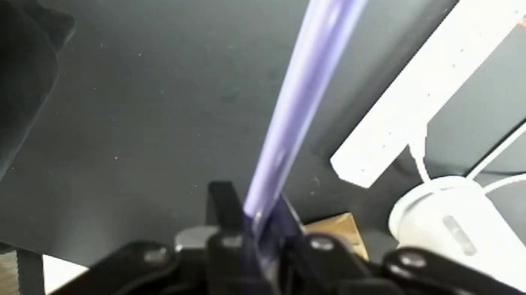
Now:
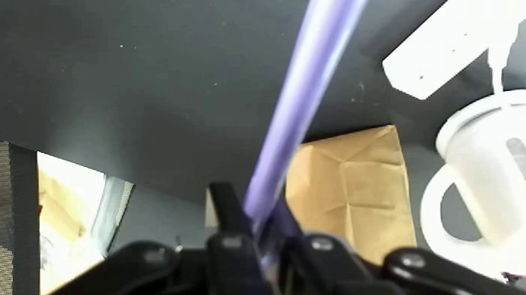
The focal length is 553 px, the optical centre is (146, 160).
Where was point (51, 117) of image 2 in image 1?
[56, 224]
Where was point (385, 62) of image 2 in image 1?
[332, 160]
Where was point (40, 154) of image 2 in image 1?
[46, 258]
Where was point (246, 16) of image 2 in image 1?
[214, 129]
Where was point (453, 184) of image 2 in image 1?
hidden
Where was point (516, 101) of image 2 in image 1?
[444, 185]
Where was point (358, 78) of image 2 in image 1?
[313, 174]
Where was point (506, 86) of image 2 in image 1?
[432, 175]
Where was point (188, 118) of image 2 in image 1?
[175, 217]
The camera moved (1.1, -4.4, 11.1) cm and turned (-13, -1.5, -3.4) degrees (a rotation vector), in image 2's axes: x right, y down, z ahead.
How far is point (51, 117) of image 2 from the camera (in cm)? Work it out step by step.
In image 1: (56, 224)
Lens distortion: small
Corrected for the turn = (56, 224) rotated by (13, 1.5, 3.4) degrees = (71, 93)
Parallax in y = 93 − 117 = -24 px
Pixels from centre = 93 − 160 = -67 px
Depth = (focal length × move down − pixels from centre × move ahead) / parallax = (553 × (-4.4) − (-67) × 11.1) / (-24) = (-2433.2 − (-743.7)) / (-24) = -1689.5 / (-24) = 70.4 cm
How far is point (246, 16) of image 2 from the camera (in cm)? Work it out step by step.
In image 1: (214, 129)
Lens distortion: small
Corrected for the turn = (214, 129) rotated by (13, 1.5, 3.4) degrees = (237, 4)
Parallax in y = 4 − 16 = -12 px
Pixels from centre = 4 − 160 = -156 px
Depth = (focal length × move down − pixels from centre × move ahead) / parallax = (553 × (-4.4) − (-156) × 11.1) / (-12) = (-2433.2 − (-1731.6)) / (-12) = -701.6 / (-12) = 58.5 cm
